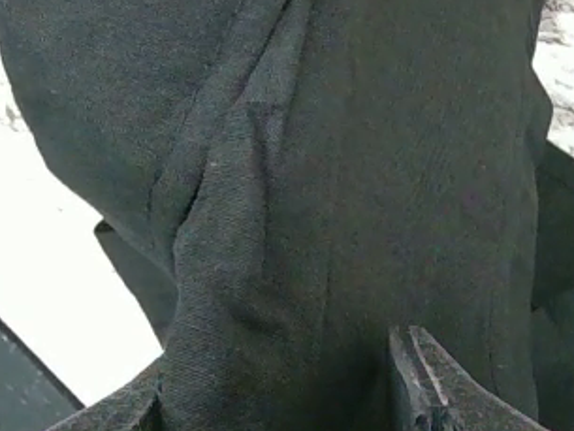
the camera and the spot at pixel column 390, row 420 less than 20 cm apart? Yes
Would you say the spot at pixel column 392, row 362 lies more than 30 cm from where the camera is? No
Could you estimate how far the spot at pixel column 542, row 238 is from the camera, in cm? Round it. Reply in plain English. The depth of the spot at pixel column 542, row 238 is 30 cm.
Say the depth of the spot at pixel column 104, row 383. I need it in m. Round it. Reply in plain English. Seen from the camera, the spot at pixel column 104, row 383 lies at a depth of 0.40 m.
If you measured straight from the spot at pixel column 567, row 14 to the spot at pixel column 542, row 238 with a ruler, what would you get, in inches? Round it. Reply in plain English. The Euclidean distance from the spot at pixel column 567, row 14 to the spot at pixel column 542, row 238 measures 4 in.
